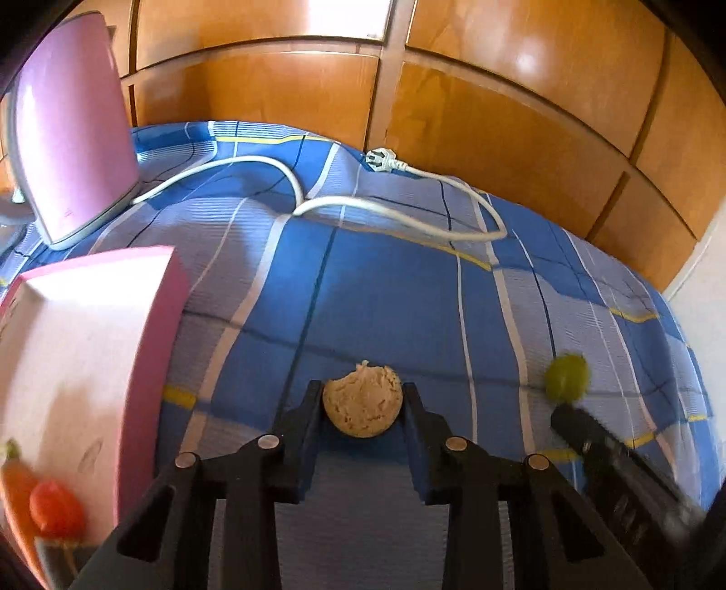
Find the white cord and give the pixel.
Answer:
[399,215]

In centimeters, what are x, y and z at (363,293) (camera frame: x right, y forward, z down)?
(0.2, 16.8, -1.3)

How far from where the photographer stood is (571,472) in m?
0.114

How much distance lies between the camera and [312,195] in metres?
0.242

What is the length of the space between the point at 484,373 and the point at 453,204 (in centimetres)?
17.8

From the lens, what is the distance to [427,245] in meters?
0.209

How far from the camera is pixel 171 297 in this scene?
0.121 meters

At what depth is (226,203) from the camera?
193mm

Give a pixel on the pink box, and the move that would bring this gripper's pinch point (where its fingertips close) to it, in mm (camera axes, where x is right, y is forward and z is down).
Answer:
(156, 345), offset (-95, -27, -21)

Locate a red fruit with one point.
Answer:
(54, 506)

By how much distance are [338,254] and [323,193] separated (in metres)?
0.102

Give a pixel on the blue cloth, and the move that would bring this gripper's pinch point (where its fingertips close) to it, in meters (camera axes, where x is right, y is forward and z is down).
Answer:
(385, 290), offset (0.016, 0.043, -0.051)

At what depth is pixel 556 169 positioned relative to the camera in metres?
0.279

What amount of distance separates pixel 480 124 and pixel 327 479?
381 mm

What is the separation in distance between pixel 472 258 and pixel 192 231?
0.224 metres

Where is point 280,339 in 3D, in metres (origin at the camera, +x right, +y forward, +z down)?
(-0.042, 0.142, 0.012)

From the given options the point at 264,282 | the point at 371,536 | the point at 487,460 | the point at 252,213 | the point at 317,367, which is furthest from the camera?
the point at 252,213

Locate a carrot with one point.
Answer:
(16, 494)

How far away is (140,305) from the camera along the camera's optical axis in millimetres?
99

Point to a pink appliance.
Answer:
[72,131]

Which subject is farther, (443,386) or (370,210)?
(370,210)

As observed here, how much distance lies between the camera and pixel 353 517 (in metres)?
0.094

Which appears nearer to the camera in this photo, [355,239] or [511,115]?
[355,239]
